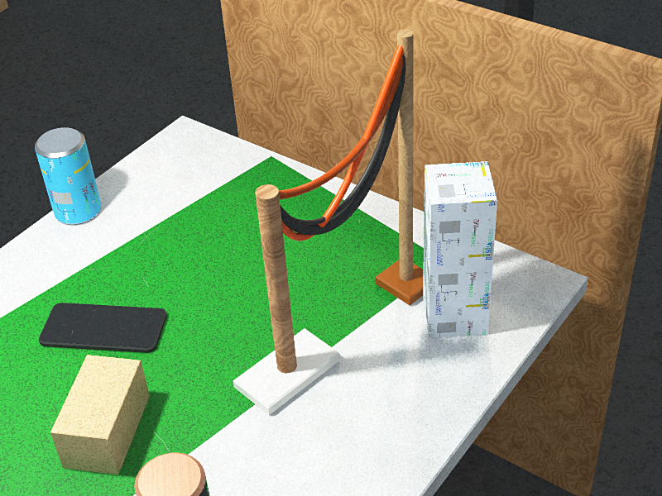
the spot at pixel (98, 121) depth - 2.75 m.
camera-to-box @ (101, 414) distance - 1.12 m.
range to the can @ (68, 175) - 1.39 m.
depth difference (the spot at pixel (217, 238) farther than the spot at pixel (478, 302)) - 0.19 m.
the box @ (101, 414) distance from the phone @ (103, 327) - 0.19 m.
